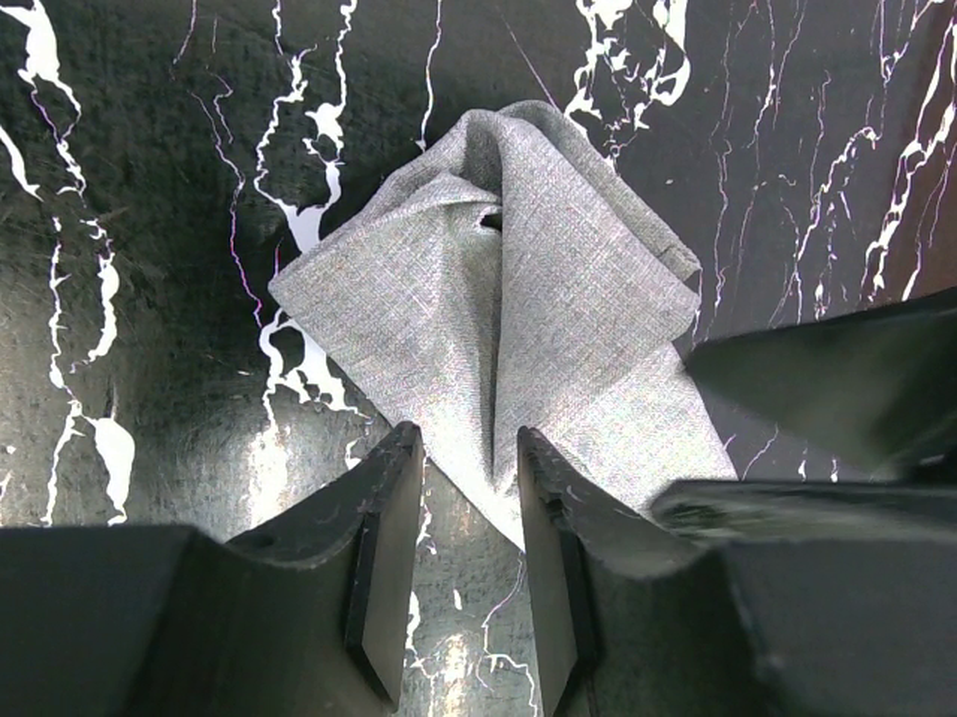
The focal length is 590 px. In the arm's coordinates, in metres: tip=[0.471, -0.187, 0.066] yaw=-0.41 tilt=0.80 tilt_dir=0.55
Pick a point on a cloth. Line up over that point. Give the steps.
Cloth: pixel (480, 332)
Where the gripper would land: (419, 405)
Gap right in the image ≈ 0.019 m
Gap up in the image ≈ 0.021 m
Image right, in the arm's axes = (cos(yaw), sin(yaw)) = (cos(-0.41), sin(-0.41)) = (0.917, -0.399)
Image up, in the arm's axes = (-sin(yaw), cos(yaw)) = (0.399, 0.917)
Move = gap right · image right + gap up · image up = 0.019 · (0.917, -0.399) + 0.021 · (0.399, 0.917) = (0.026, 0.012) m
Goal = tip + move = (0.471, -0.187) + (0.026, 0.012) = (0.497, -0.175) m
Length of the move = √(0.026² + 0.012²) = 0.029 m
Lined up before the move (within 0.02 m)? 0.029 ≥ 0.02, so no
